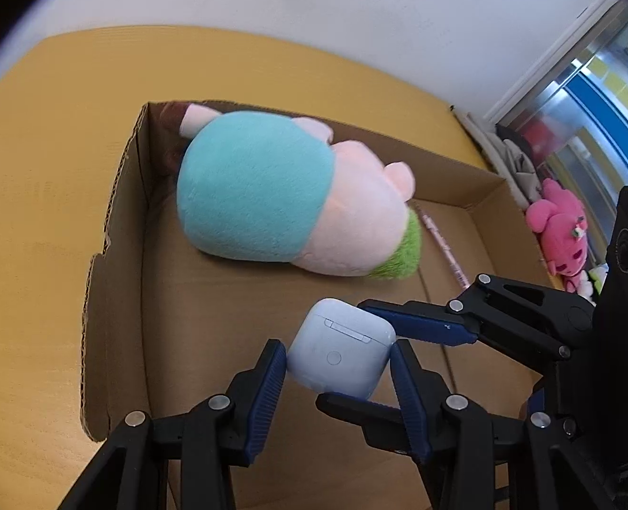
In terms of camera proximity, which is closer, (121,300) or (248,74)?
(121,300)

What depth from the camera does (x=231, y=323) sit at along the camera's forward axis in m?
0.190

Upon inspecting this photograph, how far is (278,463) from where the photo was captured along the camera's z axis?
15.3 cm

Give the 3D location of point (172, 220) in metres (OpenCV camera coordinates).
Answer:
(-0.110, -0.027, 0.207)

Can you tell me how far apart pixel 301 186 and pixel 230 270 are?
0.087 metres

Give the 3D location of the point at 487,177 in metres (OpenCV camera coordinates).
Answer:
(0.227, -0.105, 0.327)

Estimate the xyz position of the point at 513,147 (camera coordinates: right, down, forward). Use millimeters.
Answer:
(514, -294, 599)

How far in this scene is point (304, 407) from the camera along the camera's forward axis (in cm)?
18.0

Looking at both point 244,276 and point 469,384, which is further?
point 469,384

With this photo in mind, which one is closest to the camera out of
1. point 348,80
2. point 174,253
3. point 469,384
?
point 174,253

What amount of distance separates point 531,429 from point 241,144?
0.571ft

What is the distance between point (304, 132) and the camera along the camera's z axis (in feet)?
0.552

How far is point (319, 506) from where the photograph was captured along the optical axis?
0.145 meters

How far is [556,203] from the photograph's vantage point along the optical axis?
20.09 inches

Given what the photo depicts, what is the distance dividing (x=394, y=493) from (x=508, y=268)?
32.2cm

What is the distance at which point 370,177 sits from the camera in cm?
18.3

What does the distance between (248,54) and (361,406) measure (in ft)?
1.754

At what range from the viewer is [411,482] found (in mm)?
174

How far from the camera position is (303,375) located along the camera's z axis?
0.382 feet

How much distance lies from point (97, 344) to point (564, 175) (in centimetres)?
108.9

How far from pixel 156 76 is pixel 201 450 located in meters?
0.431

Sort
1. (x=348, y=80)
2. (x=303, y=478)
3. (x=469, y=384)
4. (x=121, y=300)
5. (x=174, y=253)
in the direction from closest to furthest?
(x=121, y=300) < (x=303, y=478) < (x=174, y=253) < (x=469, y=384) < (x=348, y=80)

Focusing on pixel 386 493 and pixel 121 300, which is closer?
pixel 121 300
